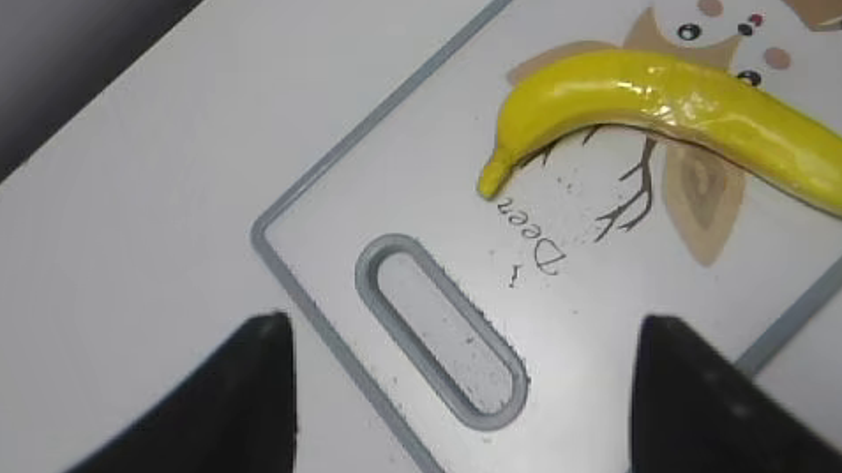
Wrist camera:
Is the banana to the gripper's left or to its right?

right

Is the grey-rimmed white plastic cutting board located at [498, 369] to the gripper's left or to its right?

right

How far forward until the jaws are level with the banana?

28.6 centimeters

From the fingertips, how far forward (along the gripper axis) is the grey-rimmed white plastic cutting board?

25.6 centimeters

